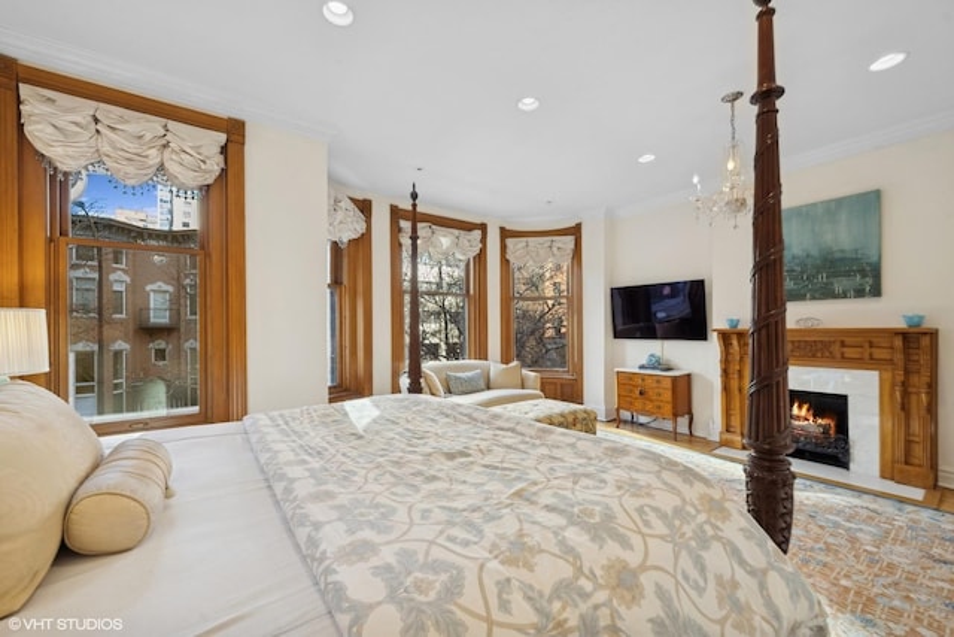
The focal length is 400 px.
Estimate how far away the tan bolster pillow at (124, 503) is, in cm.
83.0
